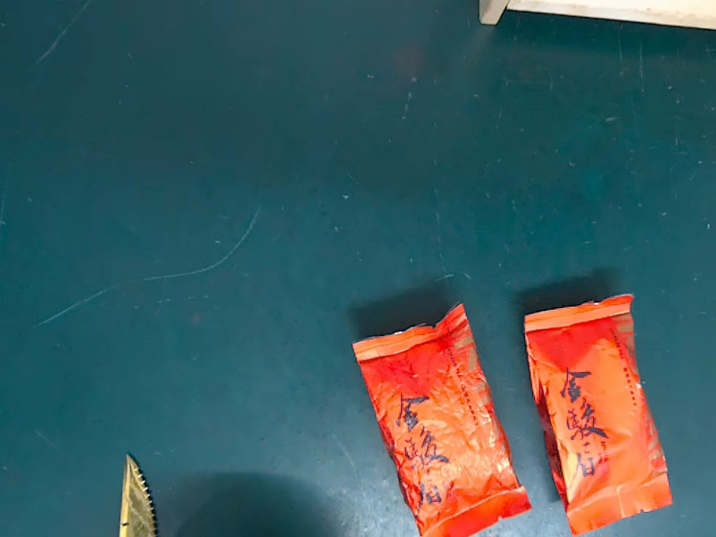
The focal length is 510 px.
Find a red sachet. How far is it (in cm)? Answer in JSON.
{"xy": [426, 383], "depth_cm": 22.5}
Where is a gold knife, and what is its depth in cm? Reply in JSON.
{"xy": [135, 511], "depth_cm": 23.2}
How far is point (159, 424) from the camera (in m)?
0.23
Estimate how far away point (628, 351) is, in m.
0.24
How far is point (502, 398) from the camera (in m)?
0.26
